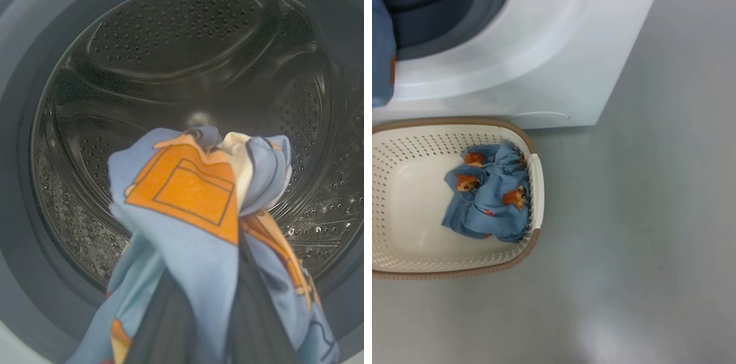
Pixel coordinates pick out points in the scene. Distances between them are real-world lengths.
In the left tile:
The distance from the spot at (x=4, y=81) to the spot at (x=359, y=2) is 178 mm.
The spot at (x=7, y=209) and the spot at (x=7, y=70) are 84 mm apart.
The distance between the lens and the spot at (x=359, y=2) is 130 mm.
